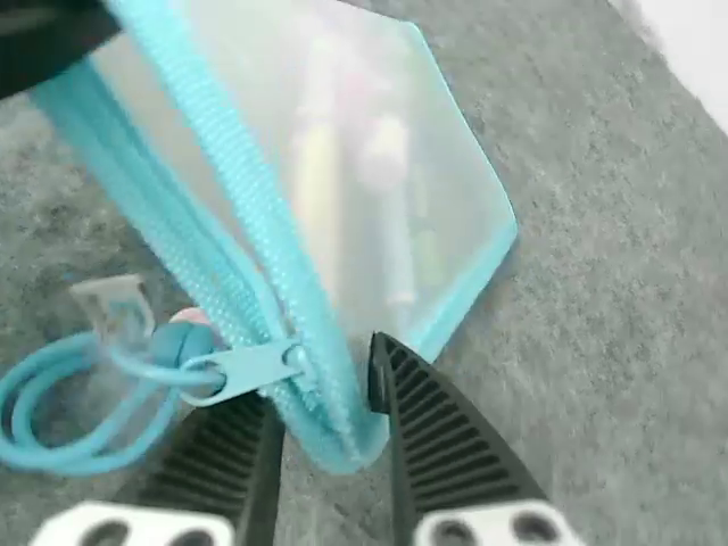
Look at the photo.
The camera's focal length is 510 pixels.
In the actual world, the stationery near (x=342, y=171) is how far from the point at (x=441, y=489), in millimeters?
Approx. 171 millimeters

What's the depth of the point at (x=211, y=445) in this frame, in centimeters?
Approx. 9.3 centimeters

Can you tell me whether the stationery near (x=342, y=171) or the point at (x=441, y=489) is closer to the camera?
The point at (x=441, y=489)

